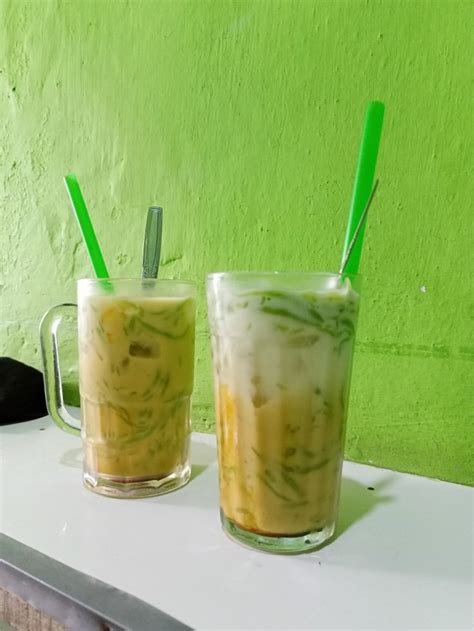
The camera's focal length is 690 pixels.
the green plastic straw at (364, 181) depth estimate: 13.7 inches
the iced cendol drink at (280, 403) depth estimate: 13.5 inches
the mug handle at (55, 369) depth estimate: 18.1 inches
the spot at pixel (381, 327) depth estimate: 18.1 inches
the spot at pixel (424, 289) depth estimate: 17.5 inches
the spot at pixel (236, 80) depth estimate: 20.1 inches
